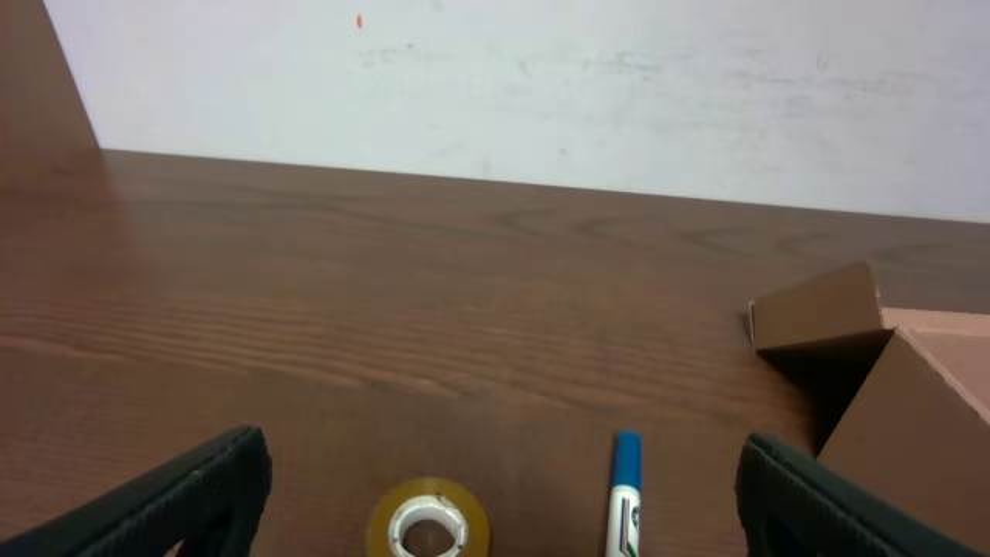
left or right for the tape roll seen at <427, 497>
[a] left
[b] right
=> [a] left
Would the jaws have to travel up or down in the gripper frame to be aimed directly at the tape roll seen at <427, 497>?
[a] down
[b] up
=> [a] down
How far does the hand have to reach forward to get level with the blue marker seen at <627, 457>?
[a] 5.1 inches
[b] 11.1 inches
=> [a] 5.1 inches
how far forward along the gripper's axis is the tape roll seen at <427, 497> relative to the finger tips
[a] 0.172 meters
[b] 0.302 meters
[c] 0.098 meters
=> [c] 0.098 meters
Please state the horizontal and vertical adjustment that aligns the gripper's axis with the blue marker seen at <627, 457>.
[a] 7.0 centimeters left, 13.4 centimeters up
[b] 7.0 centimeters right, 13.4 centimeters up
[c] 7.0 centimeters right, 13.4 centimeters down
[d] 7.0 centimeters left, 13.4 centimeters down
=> [c] 7.0 centimeters right, 13.4 centimeters down
